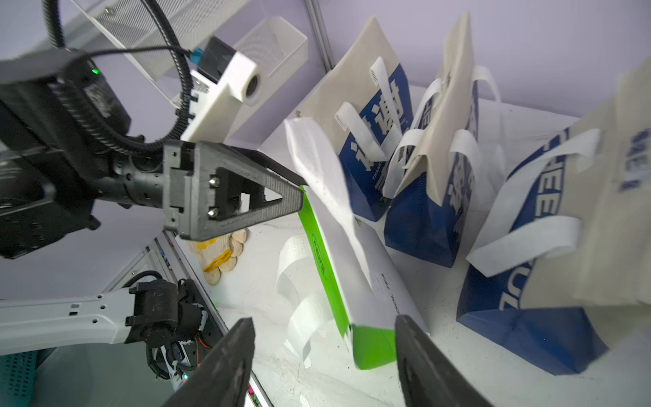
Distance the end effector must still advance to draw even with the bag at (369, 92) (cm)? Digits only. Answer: 32.1
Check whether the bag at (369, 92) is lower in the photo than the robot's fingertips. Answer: no
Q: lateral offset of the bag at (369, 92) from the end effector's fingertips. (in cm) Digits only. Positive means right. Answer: 7.1
